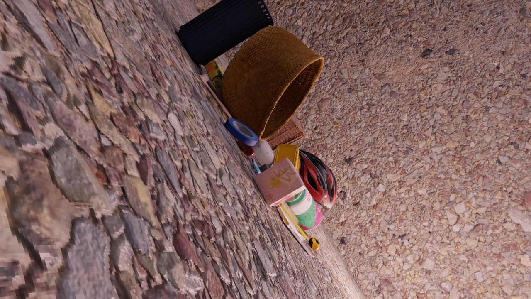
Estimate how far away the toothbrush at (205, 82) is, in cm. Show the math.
Edges: (202, 74), (228, 117)
Real size parallel to the image plane ≈ 14.0 cm
Size in pixels = √((228 - 202)² + (117 - 74)²) = 50 px
Focal length ≈ 380 px
Depth = focal length · real size / size in pixels = 380 · 14.0 / 50 = 106.4 cm
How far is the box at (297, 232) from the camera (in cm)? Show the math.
Edges: (278, 205), (313, 255)
Real size parallel to the image plane ≈ 16.9 cm
Size in pixels = √((313 - 278)² + (255 - 205)²) = 61 px
Depth = focal length · real size / size in pixels = 380 · 16.9 / 61 = 105.3 cm
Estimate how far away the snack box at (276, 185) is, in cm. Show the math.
Edges: (261, 194), (298, 172)
Real size parallel to the image plane ≈ 10.2 cm
Size in pixels = √((298 - 261)² + (194 - 172)²) = 43 px
Depth = focal length · real size / size in pixels = 380 · 10.2 / 43 = 90.1 cm
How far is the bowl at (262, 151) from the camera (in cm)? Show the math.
Edges: (263, 140), (263, 165)
Real size parallel to the image plane ≈ 8.0 cm
Size in pixels = 165 - 140 = 25 px
Depth = focal length · real size / size in pixels = 380 · 8.0 / 25 = 121.6 cm
